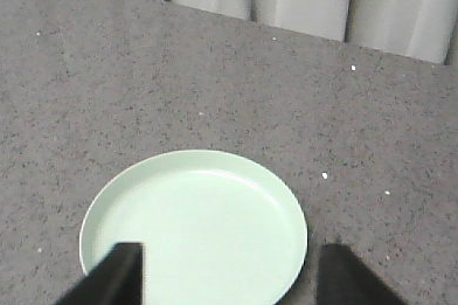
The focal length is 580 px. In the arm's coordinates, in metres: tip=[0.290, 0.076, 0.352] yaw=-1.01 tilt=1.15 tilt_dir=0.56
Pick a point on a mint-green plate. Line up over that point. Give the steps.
Mint-green plate: pixel (217, 222)
Spot straight below the gripper: below the image
Gap right in the image ≈ -0.005 m
Gap up in the image ≈ 0.235 m
Image right, in the arm's axes = (cos(yaw), sin(yaw)) = (cos(-1.01), sin(-1.01)) = (0.532, -0.847)
Image up, in the arm's axes = (-sin(yaw), cos(yaw)) = (0.847, 0.532)
Move = gap right * image right + gap up * image up = -0.005 * (0.532, -0.847) + 0.235 * (0.847, 0.532) = (0.196, 0.129) m
Target = tip + move = (0.290, 0.076) + (0.196, 0.129) = (0.486, 0.205) m
Length of the move = sqrt(0.196^2 + 0.129^2) = 0.235 m
Lined up before moving (within 0.02 m)? 0.235 >= 0.02, so no
